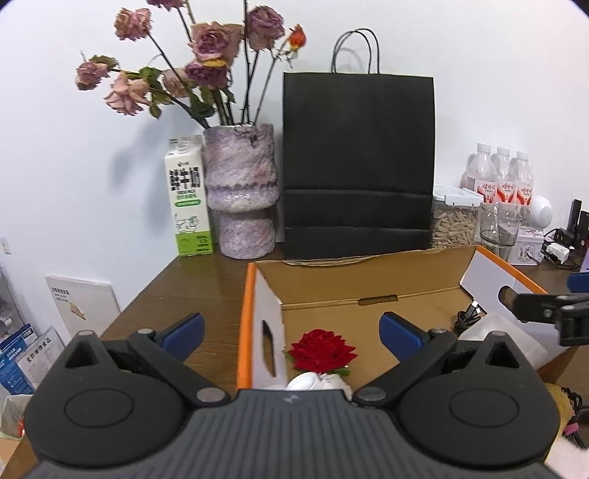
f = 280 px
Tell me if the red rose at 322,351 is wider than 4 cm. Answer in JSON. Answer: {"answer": true}
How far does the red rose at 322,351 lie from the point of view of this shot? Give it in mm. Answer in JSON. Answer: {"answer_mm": 238}
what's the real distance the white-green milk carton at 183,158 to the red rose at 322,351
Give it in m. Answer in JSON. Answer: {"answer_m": 0.406}
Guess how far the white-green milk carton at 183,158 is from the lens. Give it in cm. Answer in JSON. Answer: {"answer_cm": 45.6}
